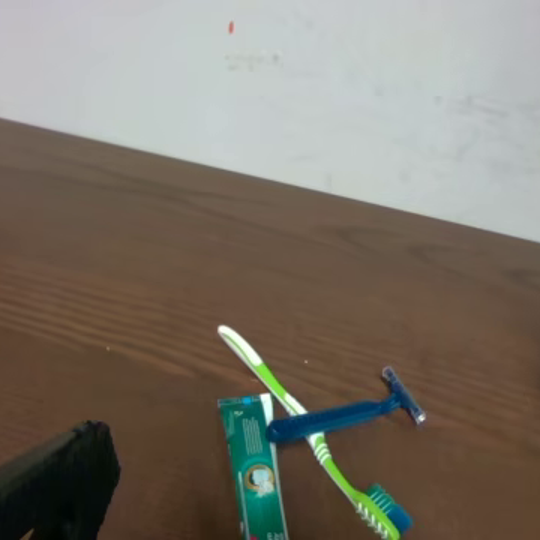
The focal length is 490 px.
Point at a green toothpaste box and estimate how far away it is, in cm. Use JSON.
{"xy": [246, 413], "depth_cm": 29.1}
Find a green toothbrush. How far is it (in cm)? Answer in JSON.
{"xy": [372, 503], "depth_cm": 26.0}
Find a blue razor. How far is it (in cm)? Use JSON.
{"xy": [293, 428], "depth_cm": 28.5}
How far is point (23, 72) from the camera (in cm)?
59.4
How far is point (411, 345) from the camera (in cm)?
39.6
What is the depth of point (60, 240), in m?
0.425
